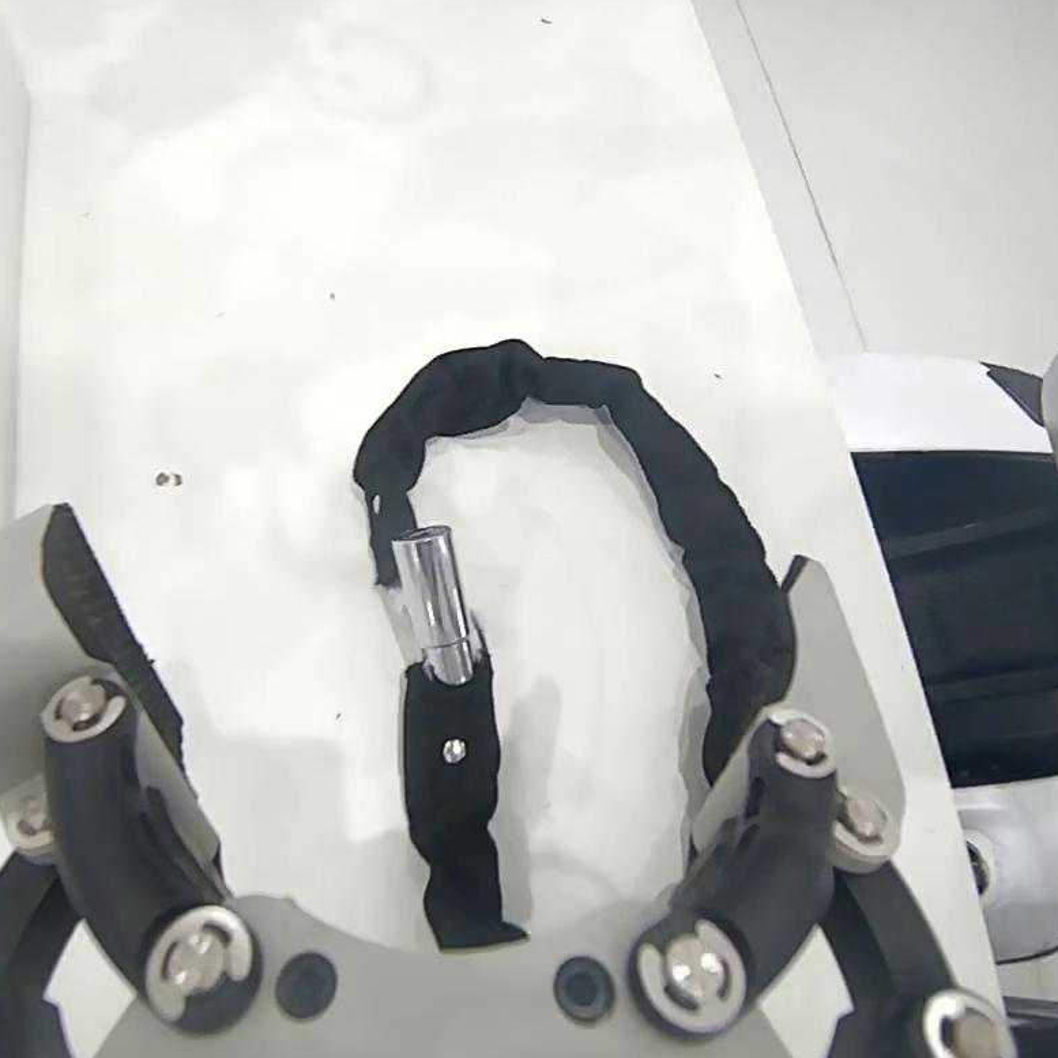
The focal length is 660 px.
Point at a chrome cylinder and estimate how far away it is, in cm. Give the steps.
Pixel: (429, 584)
Endpoints: (418, 530), (453, 685)
Size in the image = sqrt((453 - 418)^2 + (685 - 530)^2) = 159 px
Real size ≈ 4.9 cm
Depth = focal length * real size / size in the image = 660 * 4.9 / 159 = 20.3 cm
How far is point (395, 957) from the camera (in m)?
0.059
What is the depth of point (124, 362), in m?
0.250
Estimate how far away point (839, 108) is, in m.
1.443
